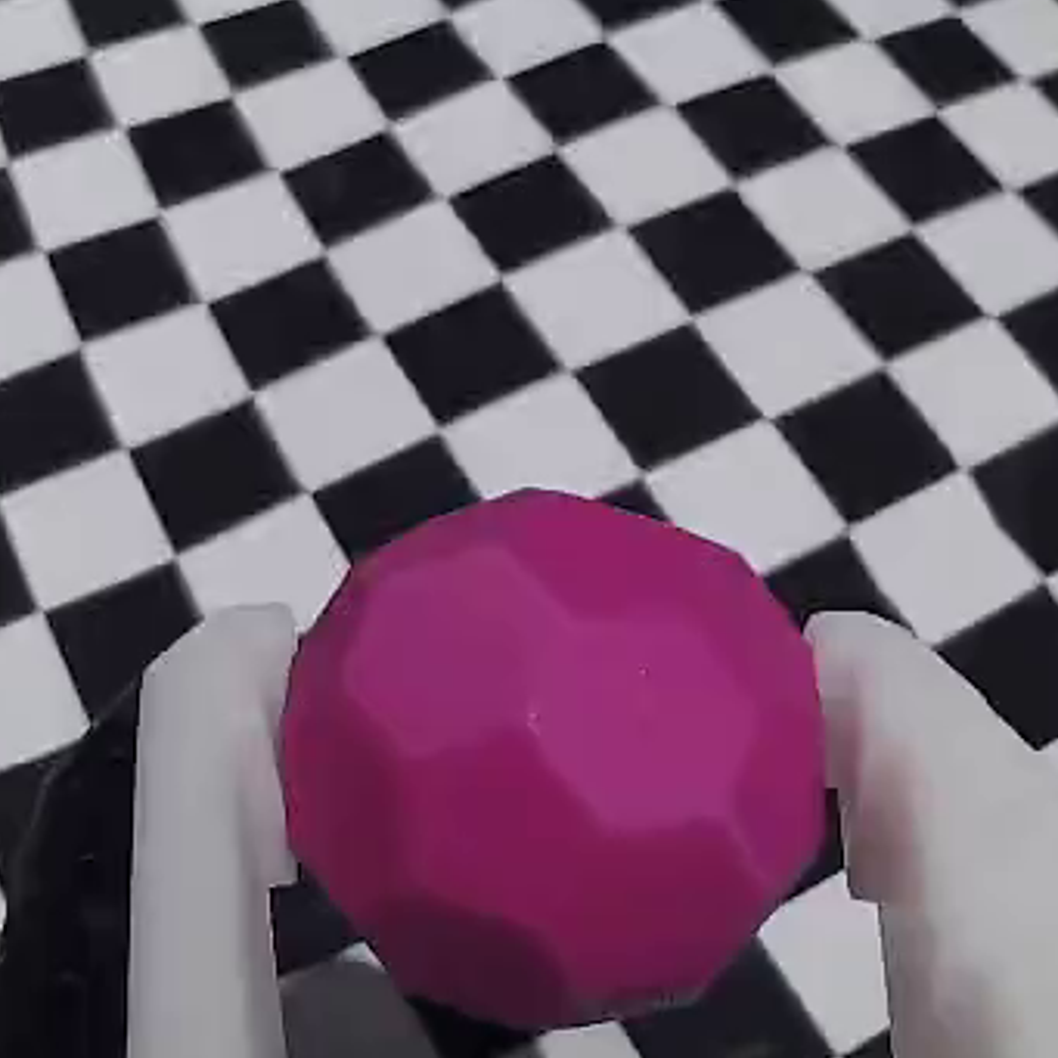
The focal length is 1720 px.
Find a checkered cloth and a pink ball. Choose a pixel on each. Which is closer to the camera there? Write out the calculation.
Checkered cloth: pixel (110, 187), depth ≈ 25.8 cm
Pink ball: pixel (550, 733), depth ≈ 9.9 cm
Depths: 9.9 < 25.8
Closer to the camera: pink ball
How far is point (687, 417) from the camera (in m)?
0.236
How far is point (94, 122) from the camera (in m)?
0.266
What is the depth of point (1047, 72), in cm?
28.7
